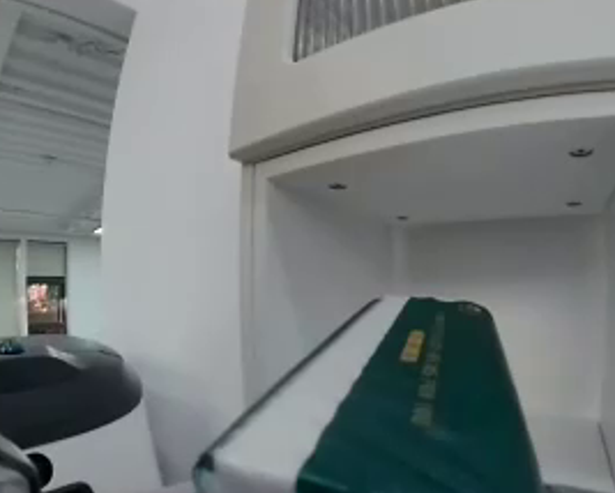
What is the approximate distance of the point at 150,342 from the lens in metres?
0.92

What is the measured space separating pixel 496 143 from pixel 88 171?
425.5 centimetres

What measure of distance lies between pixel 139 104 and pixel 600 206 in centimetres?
127.6

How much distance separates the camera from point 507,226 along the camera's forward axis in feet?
1.22

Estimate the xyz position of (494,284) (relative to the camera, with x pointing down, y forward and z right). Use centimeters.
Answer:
(4.0, 37.5, 22.1)

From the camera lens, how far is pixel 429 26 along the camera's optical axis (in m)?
0.19

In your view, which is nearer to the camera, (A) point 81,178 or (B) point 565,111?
(B) point 565,111

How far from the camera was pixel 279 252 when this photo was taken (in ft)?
0.96

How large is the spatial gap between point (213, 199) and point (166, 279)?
259 millimetres

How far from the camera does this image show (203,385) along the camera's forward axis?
73.7cm

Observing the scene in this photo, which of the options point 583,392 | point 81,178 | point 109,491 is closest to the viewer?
point 583,392

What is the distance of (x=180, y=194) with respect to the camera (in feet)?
2.81

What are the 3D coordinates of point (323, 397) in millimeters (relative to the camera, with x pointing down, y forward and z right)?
(37, 81, 3)

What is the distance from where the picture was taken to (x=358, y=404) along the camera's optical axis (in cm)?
7.7

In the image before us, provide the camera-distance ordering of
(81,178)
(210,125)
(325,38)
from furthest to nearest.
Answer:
(81,178), (210,125), (325,38)

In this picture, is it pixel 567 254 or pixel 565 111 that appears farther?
pixel 567 254

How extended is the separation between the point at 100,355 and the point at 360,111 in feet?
2.06

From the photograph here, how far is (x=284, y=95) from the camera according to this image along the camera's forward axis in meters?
0.26

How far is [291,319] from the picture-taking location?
0.969 feet

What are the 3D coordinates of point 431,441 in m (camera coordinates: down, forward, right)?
(0.041, 0.063, 0.025)

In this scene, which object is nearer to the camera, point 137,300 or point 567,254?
point 567,254

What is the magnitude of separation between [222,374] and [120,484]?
0.926 feet

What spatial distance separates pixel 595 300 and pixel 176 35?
124.1cm
